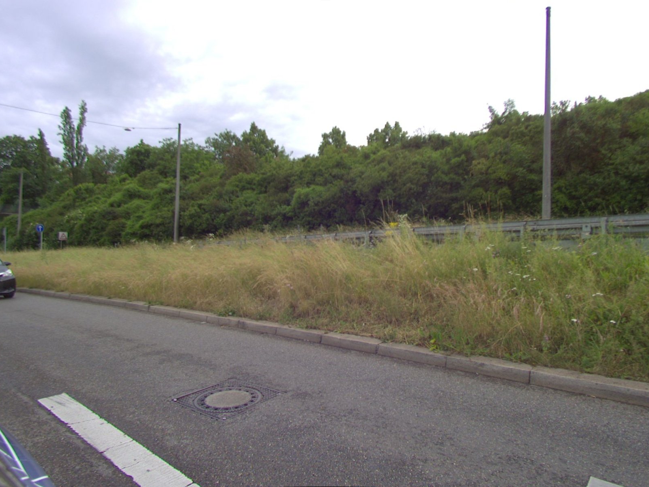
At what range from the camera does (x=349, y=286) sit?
6629 mm

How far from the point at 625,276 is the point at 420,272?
2.84m

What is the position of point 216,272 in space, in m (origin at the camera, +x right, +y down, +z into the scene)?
(-2.62, 0.69, 9.91)

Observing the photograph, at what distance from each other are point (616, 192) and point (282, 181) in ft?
78.3

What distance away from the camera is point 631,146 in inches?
746

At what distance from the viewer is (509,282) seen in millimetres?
5833

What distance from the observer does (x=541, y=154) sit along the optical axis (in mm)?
22192

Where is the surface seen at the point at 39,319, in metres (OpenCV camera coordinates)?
(-6.12, 1.58, 8.76)

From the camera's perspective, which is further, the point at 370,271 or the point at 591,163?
the point at 591,163

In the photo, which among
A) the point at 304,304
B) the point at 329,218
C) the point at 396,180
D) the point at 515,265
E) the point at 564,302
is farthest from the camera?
the point at 329,218

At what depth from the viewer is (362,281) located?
24.0 feet

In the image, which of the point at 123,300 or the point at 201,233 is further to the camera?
the point at 201,233

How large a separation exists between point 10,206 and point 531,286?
90.0 metres

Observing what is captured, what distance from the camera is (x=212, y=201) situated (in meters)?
36.7

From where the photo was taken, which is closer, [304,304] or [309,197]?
[304,304]

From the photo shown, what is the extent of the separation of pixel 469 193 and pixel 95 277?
19254 millimetres

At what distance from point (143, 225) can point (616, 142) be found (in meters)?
39.0

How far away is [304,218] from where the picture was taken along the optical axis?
99.8 feet

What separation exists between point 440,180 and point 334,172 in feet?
36.3

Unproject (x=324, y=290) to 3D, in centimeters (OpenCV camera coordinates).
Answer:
(0, 84, 747)

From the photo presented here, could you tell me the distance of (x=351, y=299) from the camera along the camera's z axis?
715 cm

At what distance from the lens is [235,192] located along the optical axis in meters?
37.6

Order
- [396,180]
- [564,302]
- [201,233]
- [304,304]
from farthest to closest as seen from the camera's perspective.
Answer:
[201,233], [396,180], [304,304], [564,302]
